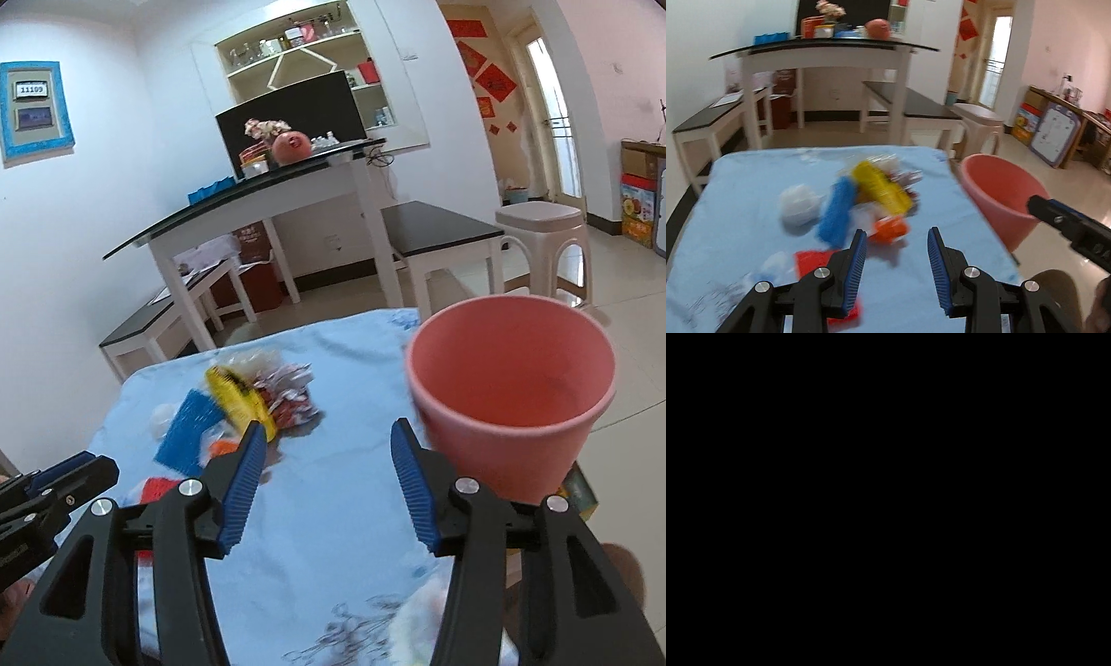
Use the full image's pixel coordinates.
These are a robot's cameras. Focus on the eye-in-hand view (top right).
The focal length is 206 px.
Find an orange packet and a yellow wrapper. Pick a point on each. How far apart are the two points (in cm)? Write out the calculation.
Orange packet: pixel (890, 229), depth ~ 24.2 cm
Yellow wrapper: pixel (882, 186), depth ~ 27.2 cm
Gap in the image plane ~ 5.3 cm
Depth gap = 27.2 - 24.2 = 3.0 cm
Straight-line distance = sqrt(gap in the image plane**2 + depth gap**2) = sqrt(5.3**2 + 3.0**2) = 6.1 cm
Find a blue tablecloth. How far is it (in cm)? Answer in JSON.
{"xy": [739, 195], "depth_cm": 28.6}
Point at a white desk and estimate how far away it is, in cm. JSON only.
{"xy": [826, 58], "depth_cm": 59.2}
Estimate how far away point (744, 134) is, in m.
1.434
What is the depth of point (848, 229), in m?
0.252
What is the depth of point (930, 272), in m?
0.239
